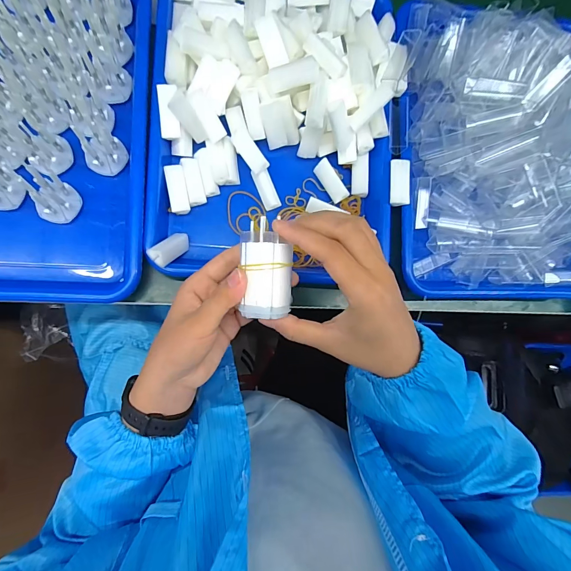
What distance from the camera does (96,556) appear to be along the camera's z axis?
0.22 meters

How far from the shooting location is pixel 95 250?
32.6cm

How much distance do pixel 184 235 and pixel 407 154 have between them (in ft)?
0.82

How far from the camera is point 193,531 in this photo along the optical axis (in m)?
0.21

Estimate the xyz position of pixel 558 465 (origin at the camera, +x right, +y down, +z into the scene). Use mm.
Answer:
(596, 399, 785)

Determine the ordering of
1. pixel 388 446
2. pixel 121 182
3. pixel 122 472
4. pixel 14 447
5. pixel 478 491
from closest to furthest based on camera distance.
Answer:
pixel 122 472 < pixel 478 491 < pixel 121 182 < pixel 388 446 < pixel 14 447

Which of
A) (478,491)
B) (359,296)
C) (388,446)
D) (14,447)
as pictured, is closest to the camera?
(359,296)

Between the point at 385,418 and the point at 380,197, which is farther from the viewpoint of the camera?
the point at 380,197

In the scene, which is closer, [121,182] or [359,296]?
[359,296]

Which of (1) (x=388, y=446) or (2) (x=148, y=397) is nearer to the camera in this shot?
(2) (x=148, y=397)

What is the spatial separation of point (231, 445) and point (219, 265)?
0.15m

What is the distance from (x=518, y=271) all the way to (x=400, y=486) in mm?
280

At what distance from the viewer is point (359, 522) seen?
0.791 ft

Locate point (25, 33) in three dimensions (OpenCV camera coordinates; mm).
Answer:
(-241, -232, 305)

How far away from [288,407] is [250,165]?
280 millimetres

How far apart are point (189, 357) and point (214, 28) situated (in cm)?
32.0

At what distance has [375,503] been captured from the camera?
0.25 metres

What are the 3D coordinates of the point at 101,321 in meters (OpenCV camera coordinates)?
(-0.282, 0.055, 0.498)

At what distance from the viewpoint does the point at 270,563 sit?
210mm

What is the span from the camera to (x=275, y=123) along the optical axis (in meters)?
0.35

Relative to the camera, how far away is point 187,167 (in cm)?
34.2

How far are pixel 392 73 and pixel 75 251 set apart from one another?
0.37 m

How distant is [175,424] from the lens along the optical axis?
0.28 meters
